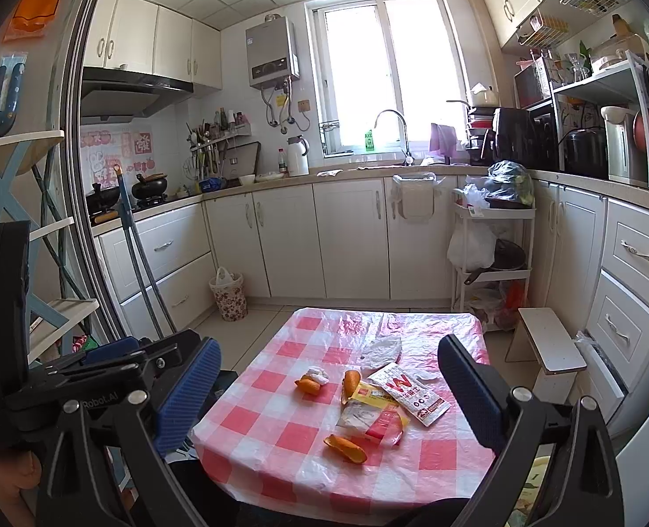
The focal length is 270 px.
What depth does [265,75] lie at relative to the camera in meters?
1.558

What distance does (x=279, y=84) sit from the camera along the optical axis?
1644 mm

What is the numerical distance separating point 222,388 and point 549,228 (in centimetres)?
155.8

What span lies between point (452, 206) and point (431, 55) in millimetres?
1264

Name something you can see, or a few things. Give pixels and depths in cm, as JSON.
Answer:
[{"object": "checkered table", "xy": [259, 468], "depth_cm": 30.9}]

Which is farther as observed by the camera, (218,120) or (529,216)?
(218,120)

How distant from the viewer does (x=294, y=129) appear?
5.946 ft

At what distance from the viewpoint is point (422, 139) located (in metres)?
1.621

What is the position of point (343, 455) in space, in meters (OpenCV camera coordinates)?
(0.027, 0.280, 0.324)

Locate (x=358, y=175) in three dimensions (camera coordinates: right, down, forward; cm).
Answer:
(16.9, -44.2, 130.5)

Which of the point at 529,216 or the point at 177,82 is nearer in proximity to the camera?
the point at 529,216

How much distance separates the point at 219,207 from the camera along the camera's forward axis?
158.9 cm

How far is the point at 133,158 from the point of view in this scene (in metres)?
1.511

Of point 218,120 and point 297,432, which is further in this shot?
point 218,120

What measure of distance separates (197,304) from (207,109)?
1.610 meters

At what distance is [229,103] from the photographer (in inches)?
72.14

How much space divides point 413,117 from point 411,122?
4.2 centimetres

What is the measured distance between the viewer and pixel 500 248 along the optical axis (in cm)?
105.8
